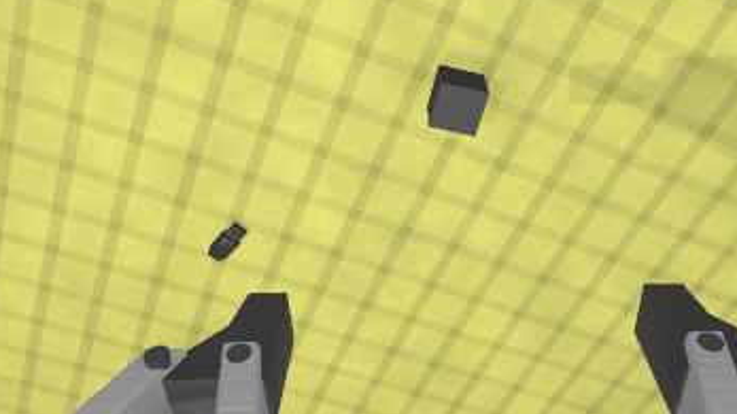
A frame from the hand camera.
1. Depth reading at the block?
39.3 centimetres.
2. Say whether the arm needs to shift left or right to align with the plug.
Left.
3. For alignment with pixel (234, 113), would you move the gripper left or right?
Left.
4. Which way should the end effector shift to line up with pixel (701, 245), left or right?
Right.
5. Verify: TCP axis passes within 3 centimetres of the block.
Nope.
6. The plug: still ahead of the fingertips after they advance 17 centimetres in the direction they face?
Yep.
